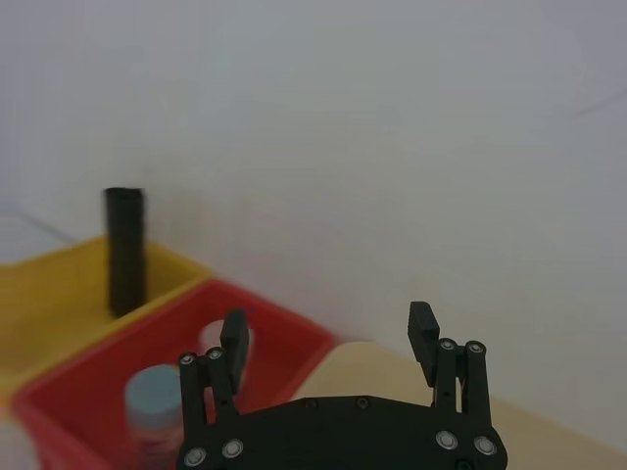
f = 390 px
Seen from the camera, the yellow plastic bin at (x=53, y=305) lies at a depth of four hundred seventy-four millimetres.
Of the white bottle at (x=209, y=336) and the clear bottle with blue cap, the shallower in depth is the clear bottle with blue cap.
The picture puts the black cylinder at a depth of four hundred sixteen millimetres.
